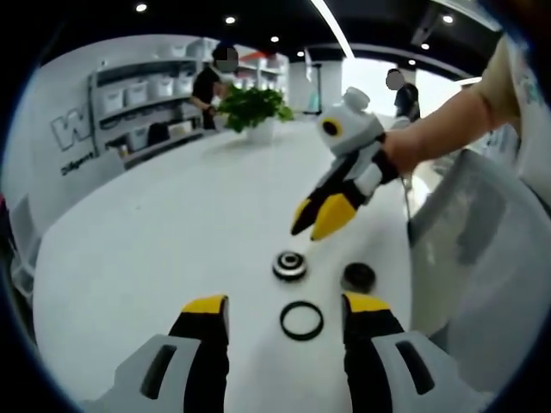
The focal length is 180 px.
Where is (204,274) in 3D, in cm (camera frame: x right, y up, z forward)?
(-10.3, -8.3, 22.1)

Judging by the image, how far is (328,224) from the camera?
0.541 ft

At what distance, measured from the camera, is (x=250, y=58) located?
105.59 inches

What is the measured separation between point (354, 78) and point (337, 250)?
214.64 inches

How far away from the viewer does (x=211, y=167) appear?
0.581 m

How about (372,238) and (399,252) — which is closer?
(399,252)

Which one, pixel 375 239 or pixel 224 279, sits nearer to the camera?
pixel 224 279

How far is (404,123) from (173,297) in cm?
115.5

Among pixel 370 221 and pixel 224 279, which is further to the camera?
pixel 370 221

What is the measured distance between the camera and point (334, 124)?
7.86 inches

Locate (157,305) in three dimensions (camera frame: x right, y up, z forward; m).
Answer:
(-0.157, -0.118, 0.172)

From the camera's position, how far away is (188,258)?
24.4cm

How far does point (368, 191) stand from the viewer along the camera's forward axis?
0.167 metres

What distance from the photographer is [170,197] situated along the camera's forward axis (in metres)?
0.414

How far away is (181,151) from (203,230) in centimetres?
81.6

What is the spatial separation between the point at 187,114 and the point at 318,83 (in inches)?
77.89

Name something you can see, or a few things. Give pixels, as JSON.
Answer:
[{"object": "ring", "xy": [301, 321]}]

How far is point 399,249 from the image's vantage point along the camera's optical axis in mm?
239
